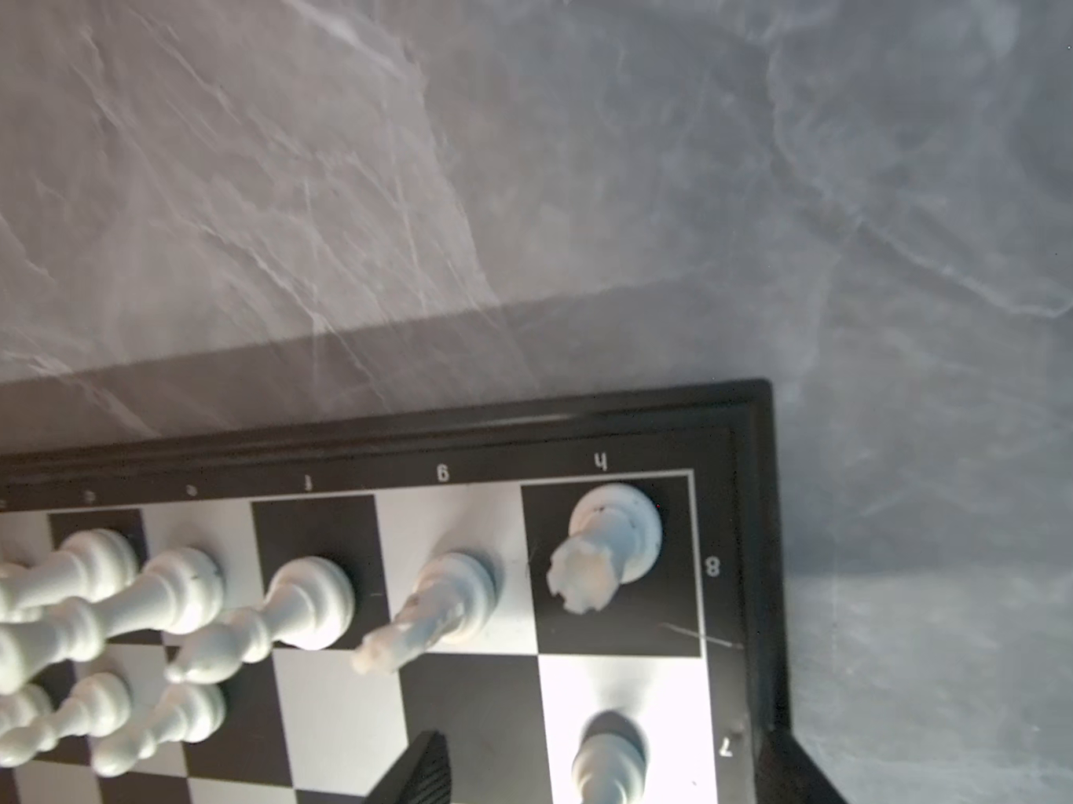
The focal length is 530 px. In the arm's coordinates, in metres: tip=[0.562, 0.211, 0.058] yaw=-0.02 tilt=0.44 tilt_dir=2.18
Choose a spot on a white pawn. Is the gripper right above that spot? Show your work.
White pawn: pixel (604, 787)
Going straight down, the gripper lands at: (618, 702)
Error right in the picture ~ -0.001 m
Error up in the picture ~ -0.011 m
Picture right, in the arm's axes = (cos(yaw), sin(yaw)) = (cos(-0.02), sin(-0.02)) = (1.000, -0.020)
Picture up, in the arm's axes = (-sin(yaw), cos(yaw)) = (0.020, 1.000)
Move = error right * picture right + error up * picture up = -0.001 * (1.000, -0.020) + (-0.011) * (0.020, 1.000) = (-0.001, -0.011) m
New position = tip + move = (0.562, 0.211) + (-0.001, -0.011) = (0.561, 0.200) m
Distance to move = sqrt((-0.001)**2 + (-0.011)**2) = 0.011 m
Lined up (within 0.02 m)? 0.011 < 0.02, so yes
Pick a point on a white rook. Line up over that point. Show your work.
White rook: pixel (608, 546)
Going straight down, the gripper lands at: (618, 702)
Error right in the picture ~ 0.004 m
Error up in the picture ~ 0.039 m
Picture right, in the arm's axes = (cos(yaw), sin(yaw)) = (cos(-0.02), sin(-0.02)) = (1.000, -0.020)
Picture up, in the arm's axes = (-sin(yaw), cos(yaw)) = (0.020, 1.000)
Move = error right * picture right + error up * picture up = 0.004 * (1.000, -0.020) + 0.039 * (0.020, 1.000) = (0.005, 0.039) m
New position = tip + move = (0.562, 0.211) + (0.005, 0.039) = (0.567, 0.250) m
Distance to move = sqrt(0.005**2 + 0.039**2) = 0.039 m
Lined up already (within 0.02 m)? 0.039 >= 0.02, so no
